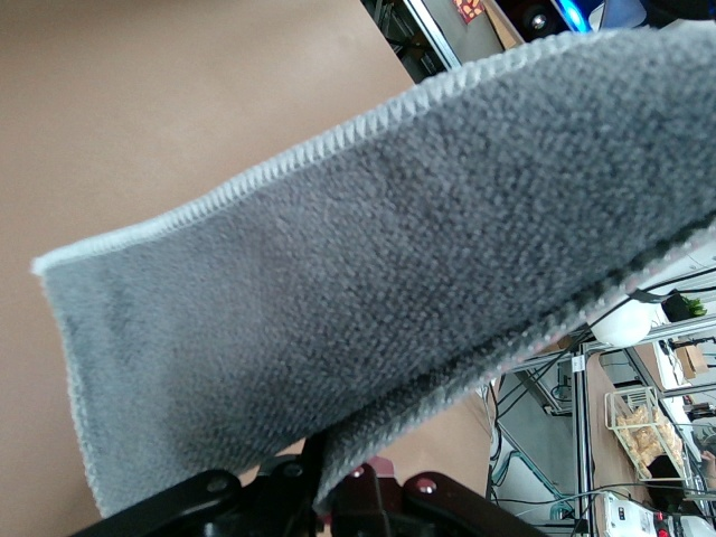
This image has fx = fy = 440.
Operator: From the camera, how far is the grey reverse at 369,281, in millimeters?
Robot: I'd say 118 mm.
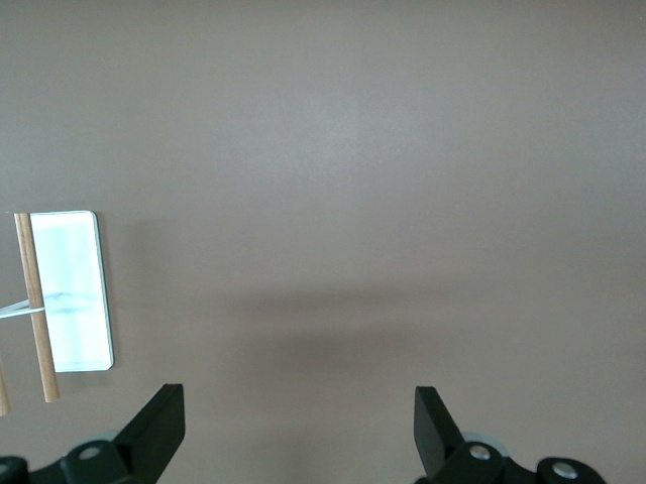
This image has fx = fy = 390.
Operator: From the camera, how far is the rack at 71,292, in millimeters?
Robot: I'd say 579 mm.
